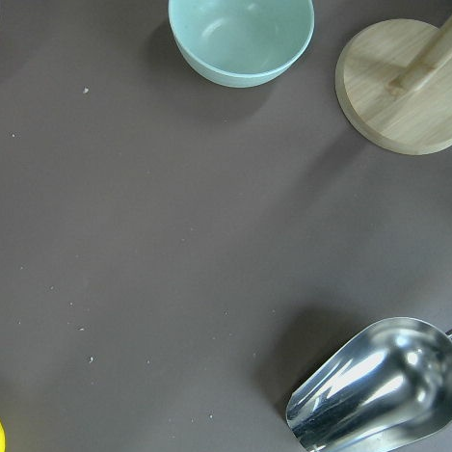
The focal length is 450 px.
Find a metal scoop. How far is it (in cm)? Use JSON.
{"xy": [382, 385], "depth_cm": 37.8}
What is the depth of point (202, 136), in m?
0.436
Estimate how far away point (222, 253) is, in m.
0.411
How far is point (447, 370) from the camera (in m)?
0.362
